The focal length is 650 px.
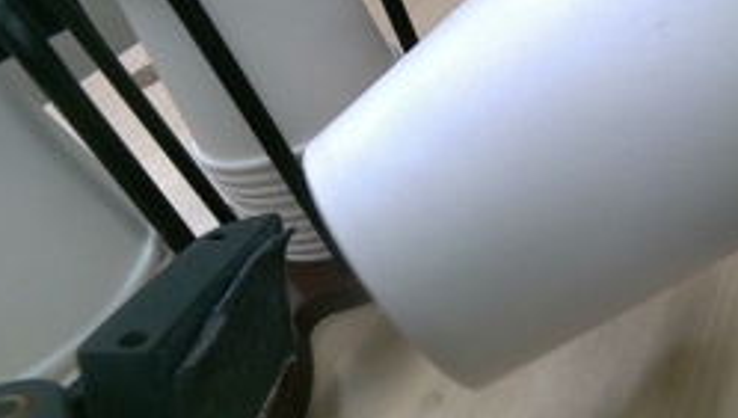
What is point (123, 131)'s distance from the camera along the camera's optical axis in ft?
1.392

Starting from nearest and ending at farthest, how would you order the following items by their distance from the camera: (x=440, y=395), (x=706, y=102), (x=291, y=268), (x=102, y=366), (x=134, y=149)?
(x=102, y=366), (x=706, y=102), (x=440, y=395), (x=291, y=268), (x=134, y=149)

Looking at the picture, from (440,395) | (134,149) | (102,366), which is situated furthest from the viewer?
(134,149)

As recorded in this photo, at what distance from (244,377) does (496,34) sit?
0.207 feet

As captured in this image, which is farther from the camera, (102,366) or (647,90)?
(647,90)

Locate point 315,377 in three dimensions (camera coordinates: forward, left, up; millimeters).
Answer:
(203, 16, -52)

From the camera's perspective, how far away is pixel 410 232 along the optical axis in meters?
0.102

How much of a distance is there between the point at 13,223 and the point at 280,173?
6.9 cm

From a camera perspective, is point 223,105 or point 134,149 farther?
point 134,149

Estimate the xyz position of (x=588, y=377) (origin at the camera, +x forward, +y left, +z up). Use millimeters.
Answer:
(162, -57, -44)

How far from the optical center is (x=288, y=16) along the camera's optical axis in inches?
7.21

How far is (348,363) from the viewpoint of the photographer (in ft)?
0.662

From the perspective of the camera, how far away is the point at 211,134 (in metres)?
0.203

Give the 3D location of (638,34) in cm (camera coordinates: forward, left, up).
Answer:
(9.1, -4.0, 2.6)

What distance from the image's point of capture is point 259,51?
0.183 meters

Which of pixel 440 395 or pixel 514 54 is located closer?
pixel 514 54

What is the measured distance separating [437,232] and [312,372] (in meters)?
0.117

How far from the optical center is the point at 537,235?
0.097 m

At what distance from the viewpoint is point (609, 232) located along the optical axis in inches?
3.79

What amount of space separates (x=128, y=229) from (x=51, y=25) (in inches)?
36.60

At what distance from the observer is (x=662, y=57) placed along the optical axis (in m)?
0.090

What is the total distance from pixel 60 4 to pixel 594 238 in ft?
0.580

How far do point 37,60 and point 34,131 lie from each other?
20 millimetres
